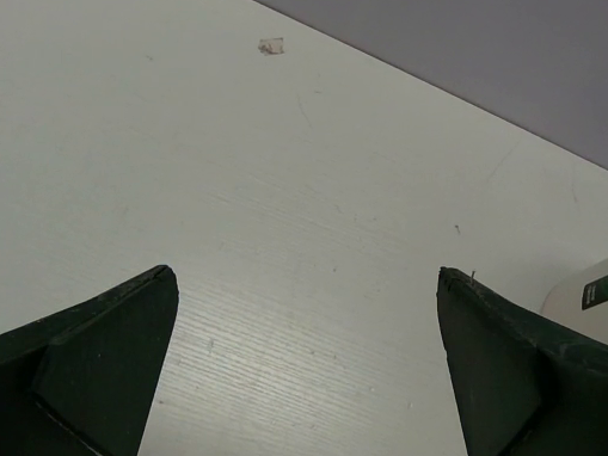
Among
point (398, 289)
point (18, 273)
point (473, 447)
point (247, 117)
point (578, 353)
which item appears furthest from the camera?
point (247, 117)

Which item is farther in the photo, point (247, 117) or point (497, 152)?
point (497, 152)

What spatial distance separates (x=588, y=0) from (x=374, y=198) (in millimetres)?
258

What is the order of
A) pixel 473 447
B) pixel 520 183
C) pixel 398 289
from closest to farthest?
pixel 473 447
pixel 398 289
pixel 520 183

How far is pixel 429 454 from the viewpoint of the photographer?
0.365 m

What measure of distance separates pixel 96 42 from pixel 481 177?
1.324ft

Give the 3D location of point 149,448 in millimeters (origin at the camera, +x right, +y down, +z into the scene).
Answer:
(-103, 148, 318)

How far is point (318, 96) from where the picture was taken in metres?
0.478

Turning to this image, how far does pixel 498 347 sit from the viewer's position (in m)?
0.096

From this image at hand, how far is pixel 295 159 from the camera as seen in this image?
44.0 centimetres

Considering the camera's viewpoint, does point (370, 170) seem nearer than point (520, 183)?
Yes

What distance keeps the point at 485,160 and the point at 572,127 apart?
0.377ft

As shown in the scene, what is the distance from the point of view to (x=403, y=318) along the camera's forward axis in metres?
0.406

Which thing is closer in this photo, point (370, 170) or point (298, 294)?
point (298, 294)

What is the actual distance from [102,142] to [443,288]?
34.2cm

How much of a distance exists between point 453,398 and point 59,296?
31.9 centimetres

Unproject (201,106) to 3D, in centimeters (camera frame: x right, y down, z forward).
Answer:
(-9.4, -11.2, 43.5)

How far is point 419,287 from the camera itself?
423 mm

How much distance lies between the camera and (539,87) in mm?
490

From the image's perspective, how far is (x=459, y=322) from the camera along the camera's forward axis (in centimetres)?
12.4

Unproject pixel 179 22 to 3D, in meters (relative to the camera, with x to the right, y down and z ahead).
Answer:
(-0.123, -0.205, 0.467)

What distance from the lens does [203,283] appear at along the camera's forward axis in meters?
0.372

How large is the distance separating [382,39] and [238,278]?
1.000 feet
